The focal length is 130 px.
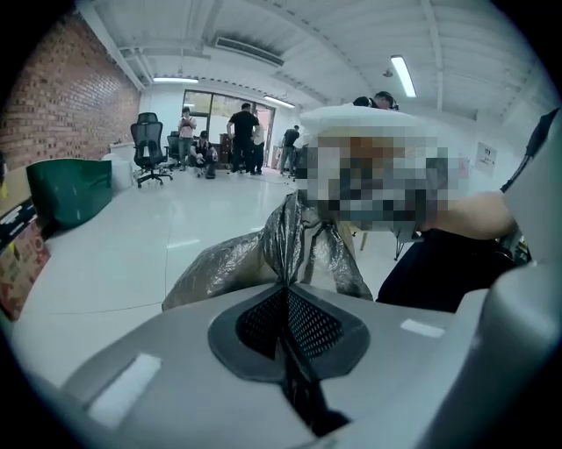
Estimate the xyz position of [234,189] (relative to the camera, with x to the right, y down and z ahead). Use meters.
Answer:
(-0.722, -0.453, 1.905)

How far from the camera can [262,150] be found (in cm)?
316.3

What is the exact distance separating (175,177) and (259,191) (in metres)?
1.884

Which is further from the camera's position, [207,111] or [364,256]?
[207,111]

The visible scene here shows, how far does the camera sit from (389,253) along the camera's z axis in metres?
1.040

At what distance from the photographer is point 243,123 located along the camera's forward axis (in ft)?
8.090

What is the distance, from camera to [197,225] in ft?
3.066

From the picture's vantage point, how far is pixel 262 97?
3.801 m

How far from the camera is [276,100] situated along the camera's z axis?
11.945ft

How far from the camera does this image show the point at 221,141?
10.714 feet

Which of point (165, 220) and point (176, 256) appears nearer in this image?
point (176, 256)

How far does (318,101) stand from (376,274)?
5.256m

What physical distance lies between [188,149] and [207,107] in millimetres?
2009

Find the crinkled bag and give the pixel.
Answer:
(284, 238)

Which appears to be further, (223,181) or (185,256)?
(223,181)

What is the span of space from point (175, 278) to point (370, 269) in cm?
117.7

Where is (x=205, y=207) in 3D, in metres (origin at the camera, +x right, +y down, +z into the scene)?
(-0.790, -0.128, 1.246)

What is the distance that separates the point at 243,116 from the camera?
240.8 cm
